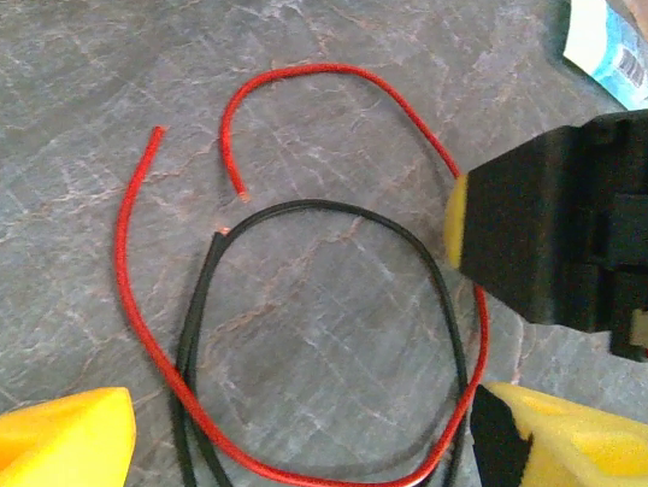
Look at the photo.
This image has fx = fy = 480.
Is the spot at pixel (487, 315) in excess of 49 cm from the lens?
No
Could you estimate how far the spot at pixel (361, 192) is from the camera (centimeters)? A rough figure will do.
It's roughly 19 cm from the lens.
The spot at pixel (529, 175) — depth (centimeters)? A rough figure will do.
That's 15 cm.
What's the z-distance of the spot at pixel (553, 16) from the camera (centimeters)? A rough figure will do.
Looks like 33 cm.
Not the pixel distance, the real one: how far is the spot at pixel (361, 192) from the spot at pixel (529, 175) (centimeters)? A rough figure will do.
Close to 7 cm.
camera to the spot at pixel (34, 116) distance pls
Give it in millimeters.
Estimated at 135 mm.
